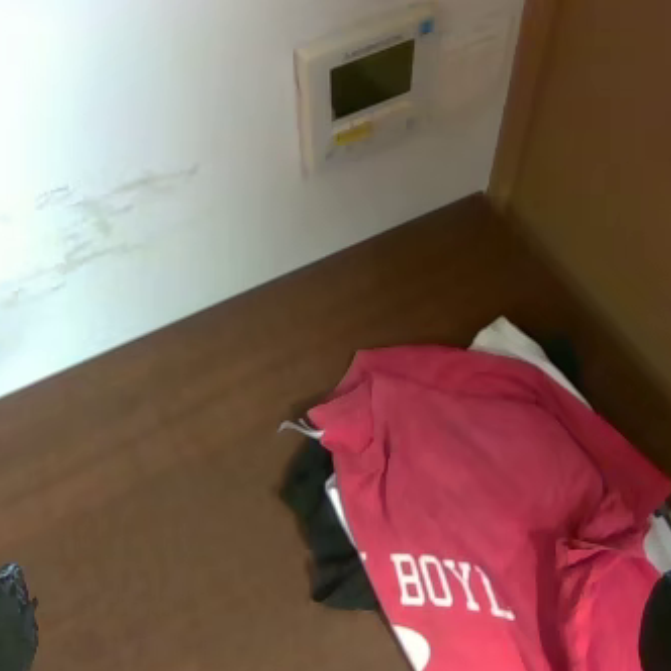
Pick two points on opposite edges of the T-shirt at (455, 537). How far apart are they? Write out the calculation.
True span ≈ 23.8 cm
Endpoints: (354, 537), (641, 537)
Apparent span = 641 - 354 = 287 px
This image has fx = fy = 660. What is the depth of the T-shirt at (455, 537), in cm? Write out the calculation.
Depth = focal length * true span / apparent span = 660 * 23.8 / 287 = 54.7 cm
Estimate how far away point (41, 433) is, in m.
0.63
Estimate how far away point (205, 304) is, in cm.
70.4
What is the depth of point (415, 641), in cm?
52.2
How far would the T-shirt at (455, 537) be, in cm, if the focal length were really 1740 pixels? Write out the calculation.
Depth = focal length * true span / apparent span = 1740 * 23.8 / 287 = 144.3 cm
